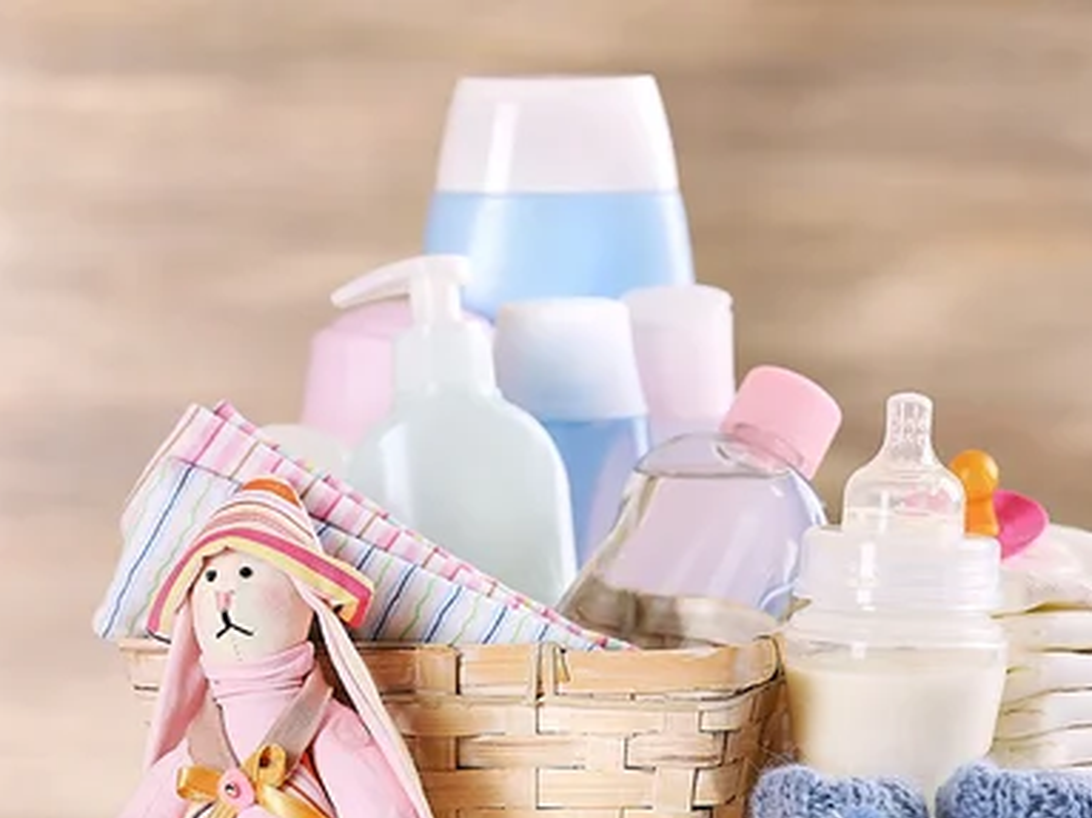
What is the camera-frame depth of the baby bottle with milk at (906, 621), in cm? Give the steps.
Edges: (924, 395), (829, 774)
Actual span parallel to the image plane ≈ 12.3 cm
Span in pixels = √((924 − 829)² + (774 − 395)²) = 391 px
Focal length ≈ 3850 px
Depth = focal length × actual span ÷ span in pixels = 3850 × 12.3 ÷ 391 = 121.1 cm
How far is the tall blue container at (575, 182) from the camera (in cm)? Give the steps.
Edges: (426, 221), (686, 220)
Actual span parallel to the image plane ≈ 9.7 cm
Span in pixels = √((686 − 426)² + (221 − 220)²) = 260 px
Depth = focal length × actual span ÷ span in pixels = 3850 × 9.7 ÷ 260 = 143.6 cm
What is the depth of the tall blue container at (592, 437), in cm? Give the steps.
Edges: (532, 299), (581, 565)
Actual span parallel to the image plane ≈ 9.5 cm
Span in pixels = √((581 − 532)² + (565 − 299)²) = 270 px
Depth = focal length × actual span ÷ span in pixels = 3850 × 9.5 ÷ 270 = 135.5 cm
